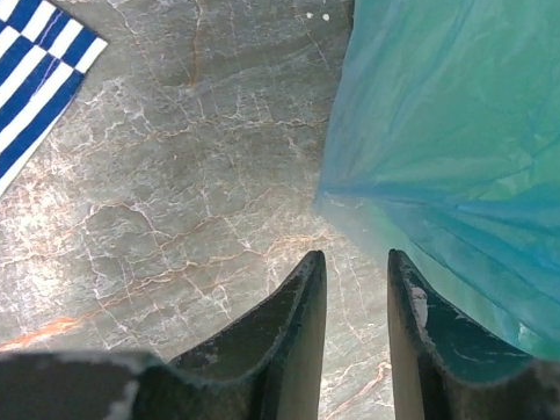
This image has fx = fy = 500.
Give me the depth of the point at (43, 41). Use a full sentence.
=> From the lens, the point at (43, 41) is about 18.4 cm away.
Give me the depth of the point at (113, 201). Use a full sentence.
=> From the lens, the point at (113, 201) is about 21.1 cm away.
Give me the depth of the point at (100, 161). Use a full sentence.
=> From the lens, the point at (100, 161) is about 20.5 cm away.
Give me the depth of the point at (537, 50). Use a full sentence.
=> From the lens, the point at (537, 50) is about 18.6 cm away.
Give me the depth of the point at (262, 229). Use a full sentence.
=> From the lens, the point at (262, 229) is about 23.0 cm away.
